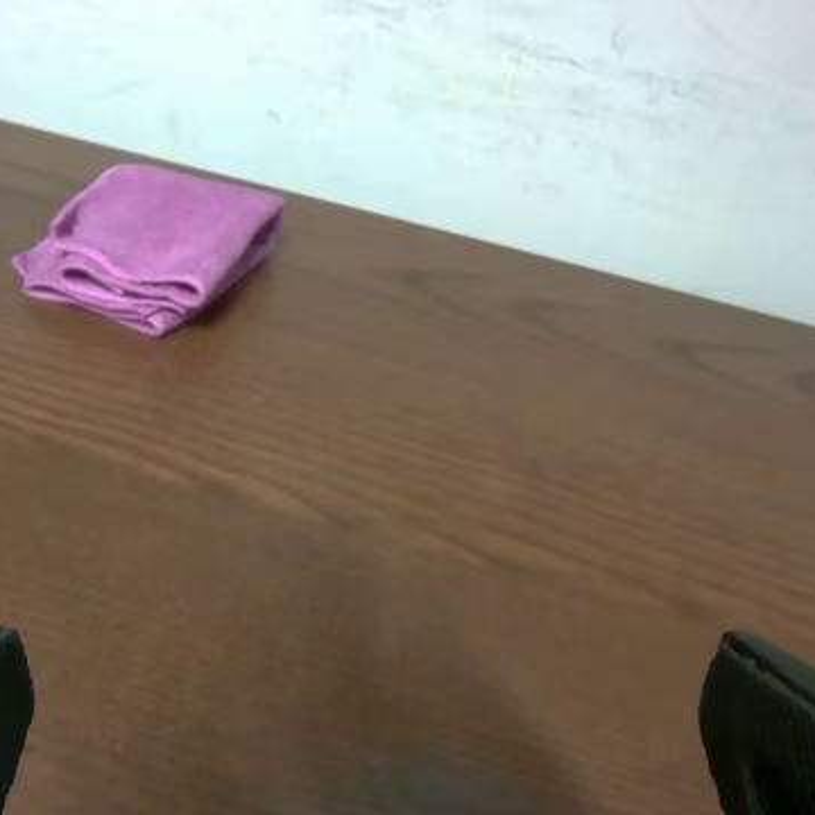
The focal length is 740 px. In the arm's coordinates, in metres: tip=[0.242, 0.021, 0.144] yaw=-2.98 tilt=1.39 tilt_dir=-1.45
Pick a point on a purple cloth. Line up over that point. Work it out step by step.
Purple cloth: pixel (161, 234)
Going straight down, the gripper lands: below the image
Error right in the image ≈ -0.099 m
Error up in the image ≈ 0.360 m
Image right, in the arm's axes = (cos(yaw), sin(yaw)) = (cos(-2.98), sin(-2.98)) = (-0.987, -0.161)
Image up, in the arm's axes = (-sin(yaw), cos(yaw)) = (0.161, -0.987)
Move = error right × image right + error up × image up = -0.099 × (-0.987, -0.161) + 0.360 × (0.161, -0.987) = (0.156, -0.339) m
Target = tip + move = (0.242, 0.021) + (0.156, -0.339) = (0.398, -0.318) m
Distance to move = √(0.156² + (-0.339)²) = 0.373 m
Lined up to begin with (within 0.02 m)? 0.373 ≥ 0.02, so no
